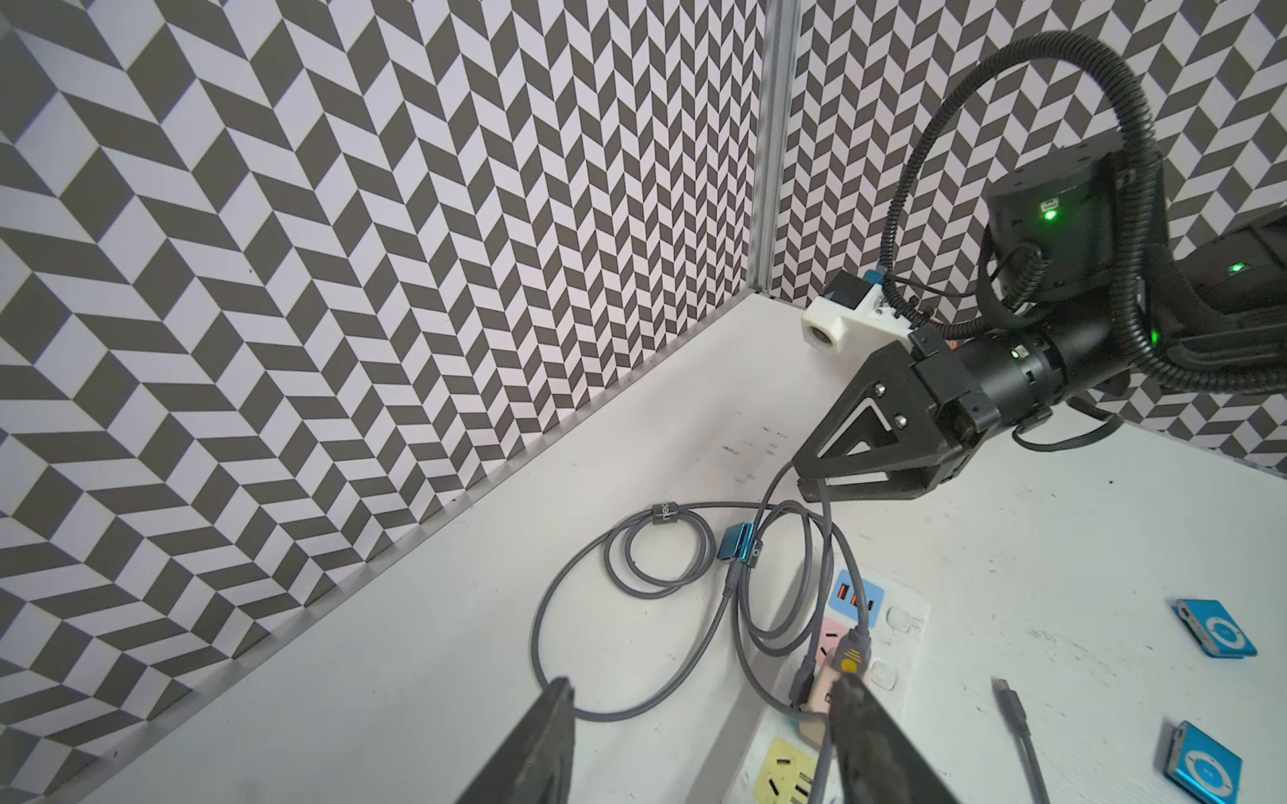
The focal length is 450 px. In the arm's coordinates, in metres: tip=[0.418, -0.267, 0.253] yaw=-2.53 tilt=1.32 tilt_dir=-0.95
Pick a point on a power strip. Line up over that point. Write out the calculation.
Power strip: pixel (779, 752)
Going straight down, the gripper lands: below the image
Error right in the image ≈ 0.049 m
Error up in the image ≈ 0.047 m
Image right, in the arm's axes = (cos(yaw), sin(yaw)) = (cos(-2.53), sin(-2.53)) = (-0.819, -0.574)
Image up, in the arm's axes = (-sin(yaw), cos(yaw)) = (0.574, -0.819)
Move = error right · image right + error up · image up = 0.049 · (-0.819, -0.574) + 0.047 · (0.574, -0.819) = (-0.013, -0.067) m
Goal = tip + move = (0.418, -0.267) + (-0.013, -0.067) = (0.405, -0.334) m
Distance to move = √((-0.013)² + (-0.067)²) = 0.068 m
Already lined up (within 0.02 m)? 0.068 ≥ 0.02, so no
